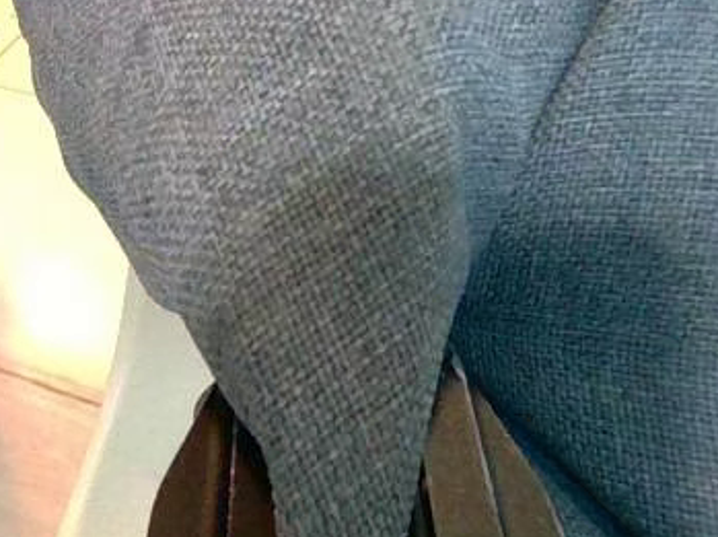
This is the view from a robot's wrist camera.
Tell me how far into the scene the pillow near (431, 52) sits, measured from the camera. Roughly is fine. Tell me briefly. The pillow near (431, 52) sits 8 cm from the camera.
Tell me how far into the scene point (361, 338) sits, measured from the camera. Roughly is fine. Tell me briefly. Point (361, 338) sits 7 cm from the camera.
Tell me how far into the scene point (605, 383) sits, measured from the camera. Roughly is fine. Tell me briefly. Point (605, 383) sits 10 cm from the camera.
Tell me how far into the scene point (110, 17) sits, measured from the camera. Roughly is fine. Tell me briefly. Point (110, 17) sits 9 cm from the camera.
